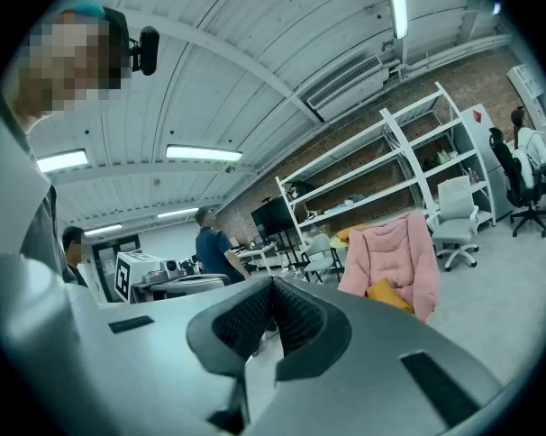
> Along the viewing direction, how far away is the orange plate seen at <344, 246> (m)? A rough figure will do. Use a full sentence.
I can't see the orange plate here.
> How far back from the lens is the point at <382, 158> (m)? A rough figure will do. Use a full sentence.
The range from the camera to the point at <382, 158> is 1.4 metres.
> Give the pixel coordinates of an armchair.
<396, 258>
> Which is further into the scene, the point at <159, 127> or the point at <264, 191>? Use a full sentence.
Between the point at <159, 127> and the point at <264, 191>, the one lying at greater depth is the point at <264, 191>.
